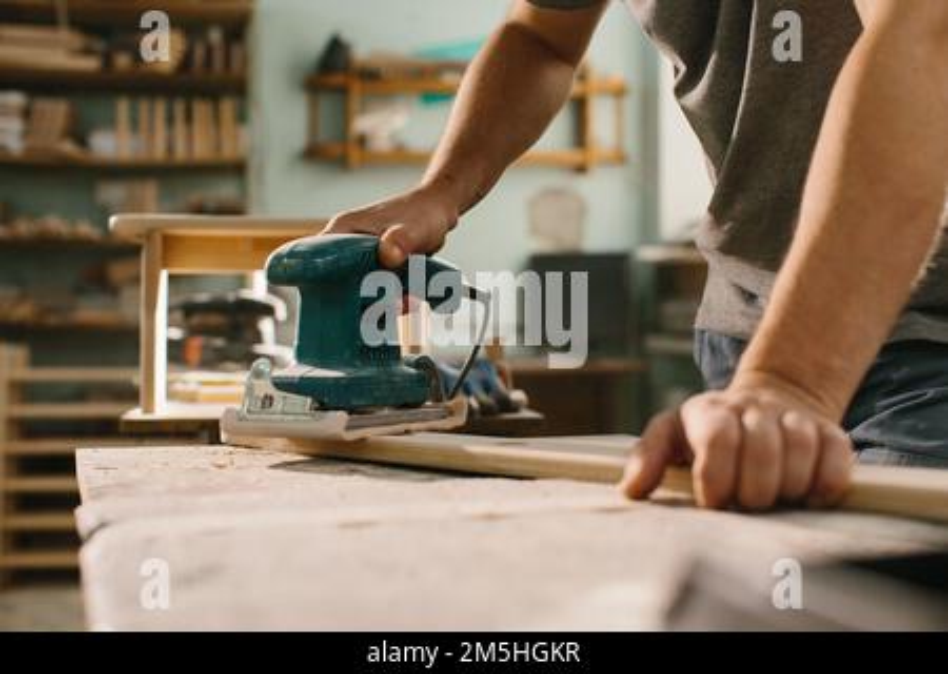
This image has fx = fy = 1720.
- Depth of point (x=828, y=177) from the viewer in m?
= 1.42
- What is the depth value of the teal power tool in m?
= 1.62
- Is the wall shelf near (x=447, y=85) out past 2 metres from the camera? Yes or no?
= yes
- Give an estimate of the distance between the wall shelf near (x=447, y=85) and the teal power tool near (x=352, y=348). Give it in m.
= 2.37
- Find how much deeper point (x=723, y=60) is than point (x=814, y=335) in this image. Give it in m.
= 0.26
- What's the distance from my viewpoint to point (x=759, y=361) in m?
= 1.39
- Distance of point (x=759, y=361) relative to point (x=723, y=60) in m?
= 0.39
